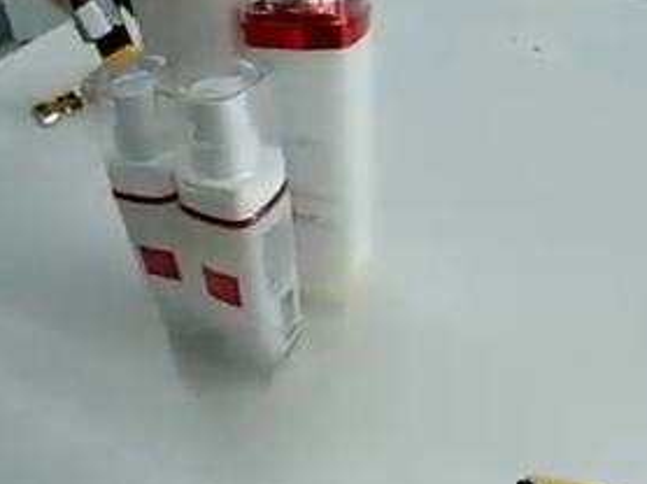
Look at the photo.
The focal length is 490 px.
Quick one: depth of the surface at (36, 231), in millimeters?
273

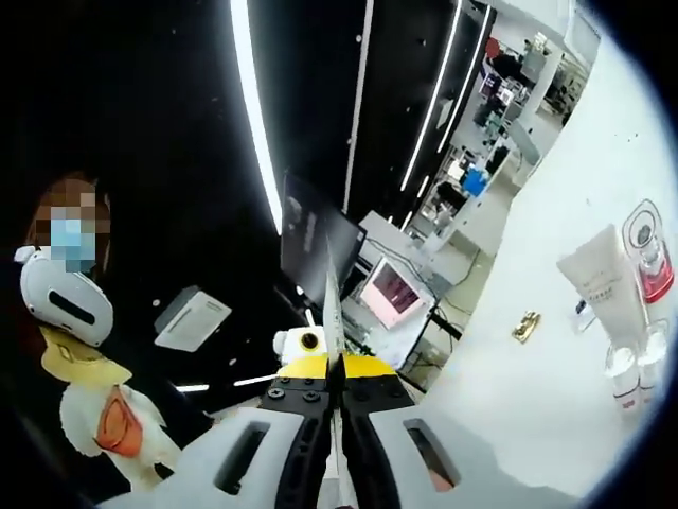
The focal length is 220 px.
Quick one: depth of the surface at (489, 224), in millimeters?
2273

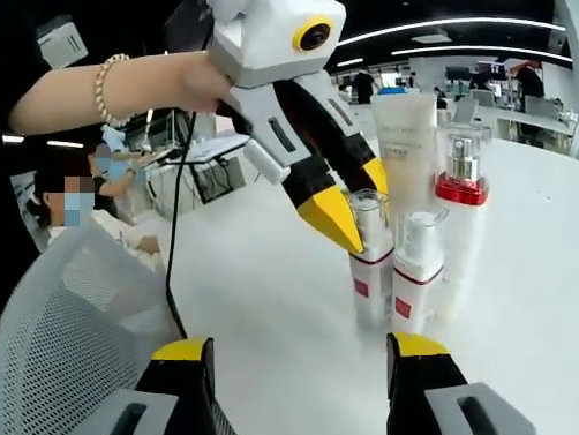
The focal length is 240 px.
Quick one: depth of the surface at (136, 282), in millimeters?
293

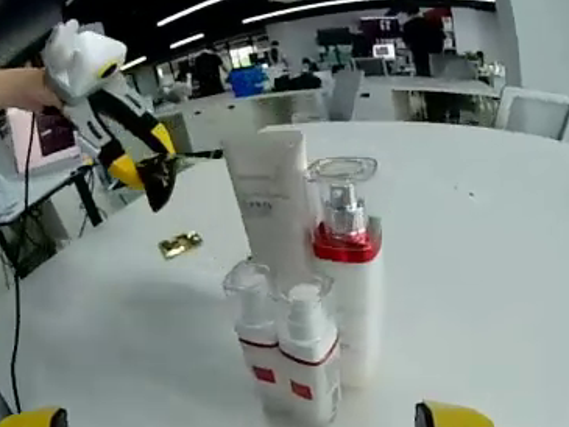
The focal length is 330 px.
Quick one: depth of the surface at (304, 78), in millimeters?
2592

